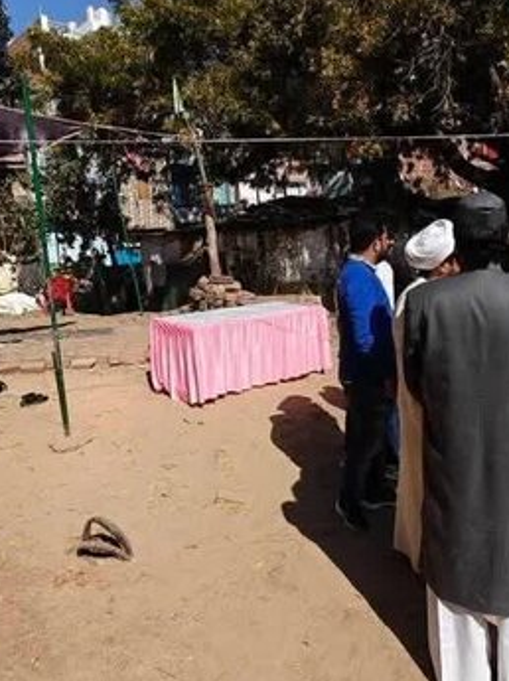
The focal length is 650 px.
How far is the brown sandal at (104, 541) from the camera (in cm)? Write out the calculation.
Opposite edges: (75, 549), (133, 549)
Actual size ≈ 35.3 cm
Size in the image = 133 − 75 = 58 px
Distance from the camera = focal length × actual size / size in the image = 650 × 35.3 / 58 = 395.6 cm
